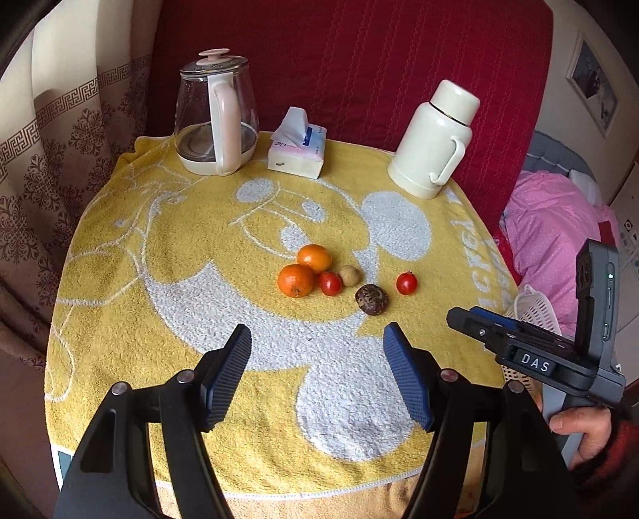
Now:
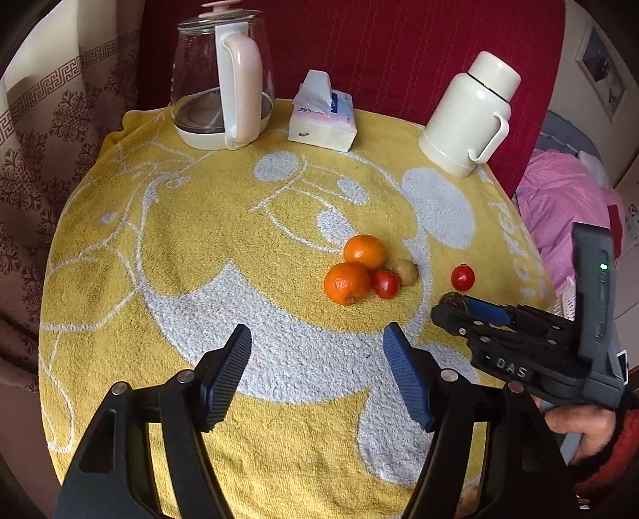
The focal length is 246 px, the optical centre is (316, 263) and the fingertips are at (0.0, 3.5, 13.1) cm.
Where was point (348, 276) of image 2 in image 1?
[294, 274]
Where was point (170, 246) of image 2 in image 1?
[167, 247]
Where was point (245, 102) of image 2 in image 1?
[229, 140]
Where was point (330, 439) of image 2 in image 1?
[273, 402]
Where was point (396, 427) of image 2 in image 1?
[332, 402]
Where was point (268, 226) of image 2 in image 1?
[242, 237]
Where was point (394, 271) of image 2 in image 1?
[337, 274]
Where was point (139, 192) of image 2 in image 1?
[146, 205]
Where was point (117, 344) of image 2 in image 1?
[120, 315]
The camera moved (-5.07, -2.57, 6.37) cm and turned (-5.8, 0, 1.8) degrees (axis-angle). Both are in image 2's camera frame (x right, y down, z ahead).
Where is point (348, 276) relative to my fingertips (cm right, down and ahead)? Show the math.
Same point in image 1: (294, 274)
Lens distortion: small
Corrected for the turn = (294, 274) rotated by (5.8, 0, -1.8) degrees = (294, 250)
Shift in x = 294 - 348 = -54 px
Pixels from centre = 294 - 316 = -22 px
Depth = (focal length × move right - pixels from centre × move ahead) / shift = (246 × (-5.07) - (-22) × 6.37) / (-54) = (-1247.22 - (-140.14)) / (-54) = -1107.08 / (-54) = 20.5 cm
Right of the camera = (x - centre x) × depth / focal length = (348 - 316) × 20.5 / 246 = 2.7 cm
Down from the camera = (y - centre y) × depth / focal length = (276 - 263) × 20.5 / 246 = 1.1 cm
Offset = (right, down, depth) - fingertips = (2.7, 1.1, 20.5) - (0.0, 3.5, 13.1) = (2.7, -2.4, 7.4) cm
Between the fingers? no
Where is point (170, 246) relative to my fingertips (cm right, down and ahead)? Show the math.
Same point in image 1: (167, 247)
Lens distortion: too large to triangulate
Depth ≈ 21.0 cm
Right of the camera ≈ -14.3 cm
Down from the camera ≈ -1.6 cm
Offset = (right, down, depth) - fingertips = (-14.3, -1.6, 21.0) - (0.0, 3.5, 13.1) = (-14.3, -5.1, 7.9) cm
Between the fingers? no
